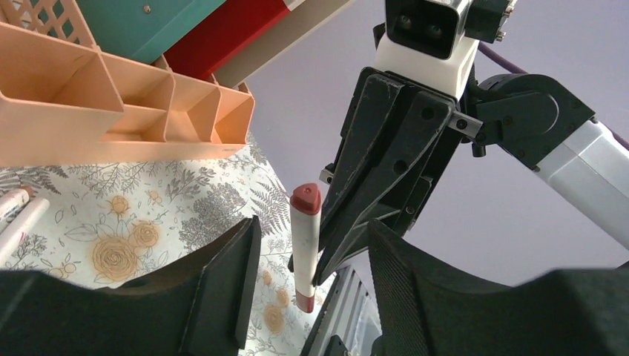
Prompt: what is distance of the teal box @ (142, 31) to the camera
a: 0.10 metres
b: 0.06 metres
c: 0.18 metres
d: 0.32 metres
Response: d

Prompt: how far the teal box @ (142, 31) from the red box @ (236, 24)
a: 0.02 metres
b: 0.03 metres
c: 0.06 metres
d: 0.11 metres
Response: d

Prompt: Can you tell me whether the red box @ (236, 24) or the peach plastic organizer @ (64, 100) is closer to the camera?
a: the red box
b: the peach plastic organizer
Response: b

